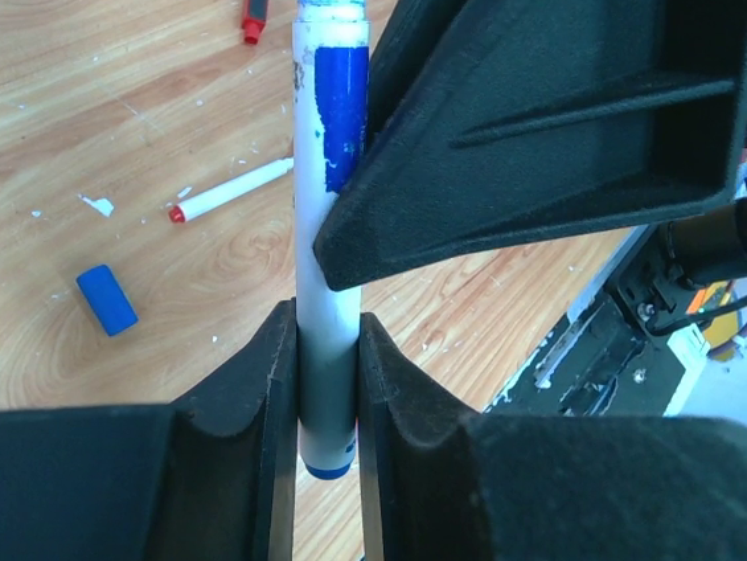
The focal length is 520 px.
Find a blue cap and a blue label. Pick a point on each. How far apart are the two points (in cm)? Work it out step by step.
Blue cap: at (99, 286), depth ≈ 23.2 cm
Blue label: at (340, 65), depth ≈ 9.2 cm
Offset in the image plane ≈ 11.7 cm
Depth offset = 23.2 - 9.2 = 14.0 cm
Total distance = √(offset in the image plane² + depth offset²) = √(11.7² + 14.0²) = 18.2 cm
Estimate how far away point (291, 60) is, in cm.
32.2
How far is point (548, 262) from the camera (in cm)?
38.3
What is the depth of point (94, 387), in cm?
23.3
